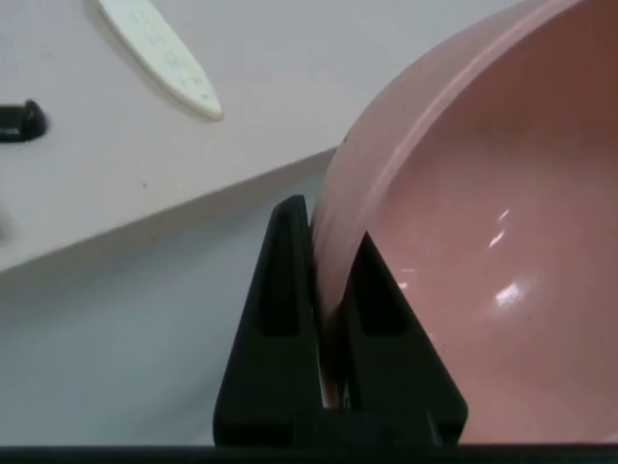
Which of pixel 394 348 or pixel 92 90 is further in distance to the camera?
pixel 92 90

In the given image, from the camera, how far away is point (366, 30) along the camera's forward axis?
0.297m

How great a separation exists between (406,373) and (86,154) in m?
0.164

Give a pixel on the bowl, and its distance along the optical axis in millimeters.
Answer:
[519,245], 160 millimeters

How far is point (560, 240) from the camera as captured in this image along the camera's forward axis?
0.158 metres

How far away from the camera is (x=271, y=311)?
8.5 cm

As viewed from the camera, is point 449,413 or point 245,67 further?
point 245,67

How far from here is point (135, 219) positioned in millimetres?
170

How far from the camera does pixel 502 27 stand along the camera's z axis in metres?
0.079

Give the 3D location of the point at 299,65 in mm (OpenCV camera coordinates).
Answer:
(-6, -99, 253)

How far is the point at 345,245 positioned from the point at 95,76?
18.9cm

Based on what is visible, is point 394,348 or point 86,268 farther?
point 86,268

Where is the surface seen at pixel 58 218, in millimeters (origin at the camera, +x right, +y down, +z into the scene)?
(-95, -5, 154)

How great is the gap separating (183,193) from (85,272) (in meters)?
0.068

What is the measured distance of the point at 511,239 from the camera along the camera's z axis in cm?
15.9

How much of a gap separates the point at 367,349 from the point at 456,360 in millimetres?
96

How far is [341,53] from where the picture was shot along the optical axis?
0.891 feet

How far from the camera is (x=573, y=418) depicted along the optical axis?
5.89 inches
